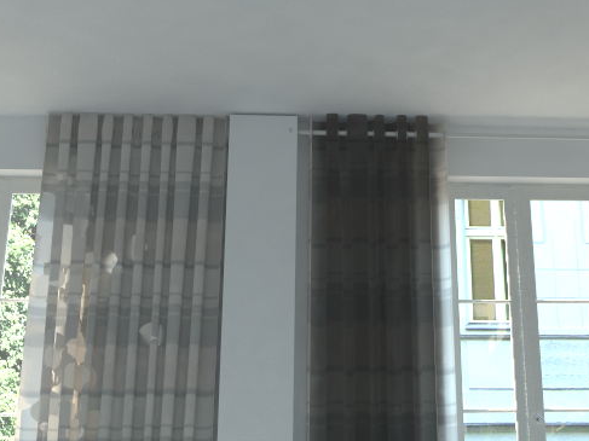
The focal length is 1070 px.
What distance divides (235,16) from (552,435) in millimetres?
2745

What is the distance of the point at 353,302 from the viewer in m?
5.66

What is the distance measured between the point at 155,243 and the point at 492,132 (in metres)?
2.00

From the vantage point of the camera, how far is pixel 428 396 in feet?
18.0

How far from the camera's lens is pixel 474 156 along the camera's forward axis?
6.07m

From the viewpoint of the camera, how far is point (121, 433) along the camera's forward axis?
5.52 meters

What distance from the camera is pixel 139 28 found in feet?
16.9

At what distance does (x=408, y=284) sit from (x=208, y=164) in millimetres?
1280

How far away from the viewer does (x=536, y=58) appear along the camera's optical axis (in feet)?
17.5

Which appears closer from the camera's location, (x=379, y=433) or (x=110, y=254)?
(x=379, y=433)

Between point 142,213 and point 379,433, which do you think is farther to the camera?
point 142,213

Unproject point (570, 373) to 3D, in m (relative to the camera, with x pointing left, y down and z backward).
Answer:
(-1.50, 0.84, -5.76)

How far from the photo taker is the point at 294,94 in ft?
19.0

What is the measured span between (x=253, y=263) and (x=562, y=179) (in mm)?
1846

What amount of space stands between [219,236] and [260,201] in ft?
0.96

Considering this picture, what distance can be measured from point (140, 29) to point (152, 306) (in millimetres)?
1446

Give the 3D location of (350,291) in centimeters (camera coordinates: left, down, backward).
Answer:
(-30, 38, -579)

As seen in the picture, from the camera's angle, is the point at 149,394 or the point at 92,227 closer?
the point at 149,394

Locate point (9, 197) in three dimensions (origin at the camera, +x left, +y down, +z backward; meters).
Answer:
(1.56, -0.13, -6.09)

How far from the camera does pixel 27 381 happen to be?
18.4 feet

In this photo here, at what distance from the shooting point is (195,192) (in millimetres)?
5974
